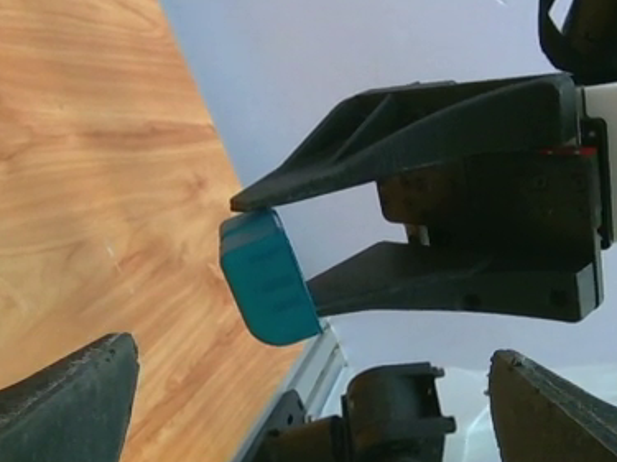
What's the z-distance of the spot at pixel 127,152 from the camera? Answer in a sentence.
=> It's roughly 51.2cm from the lens.
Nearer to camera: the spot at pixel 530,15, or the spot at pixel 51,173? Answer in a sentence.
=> I'd say the spot at pixel 51,173.
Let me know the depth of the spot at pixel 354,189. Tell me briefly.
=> Estimated at 78.8cm.
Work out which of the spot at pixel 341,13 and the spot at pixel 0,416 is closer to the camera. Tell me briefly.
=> The spot at pixel 0,416, I think.
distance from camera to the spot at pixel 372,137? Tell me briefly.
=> Roughly 25.5cm from the viewpoint.
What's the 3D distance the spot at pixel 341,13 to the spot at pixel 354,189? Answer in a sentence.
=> I'd say 20.2cm.
